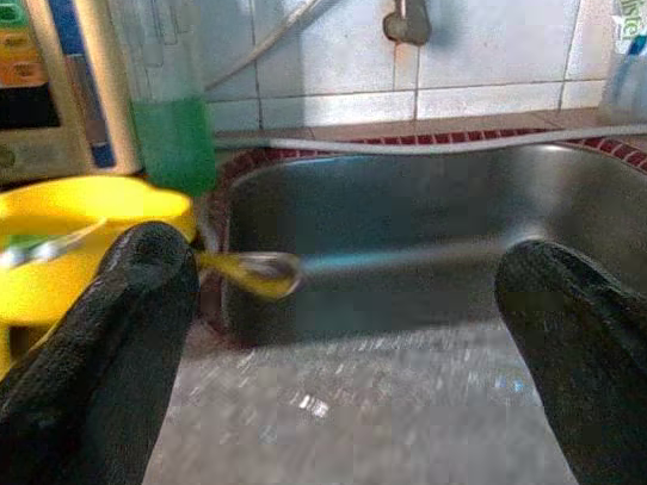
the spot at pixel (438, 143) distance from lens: 52.8 centimetres
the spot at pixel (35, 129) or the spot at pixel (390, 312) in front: the spot at pixel (35, 129)
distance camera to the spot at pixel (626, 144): 49.4 centimetres
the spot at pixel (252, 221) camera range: 48.2 centimetres
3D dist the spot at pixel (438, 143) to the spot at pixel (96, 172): 34.6 centimetres
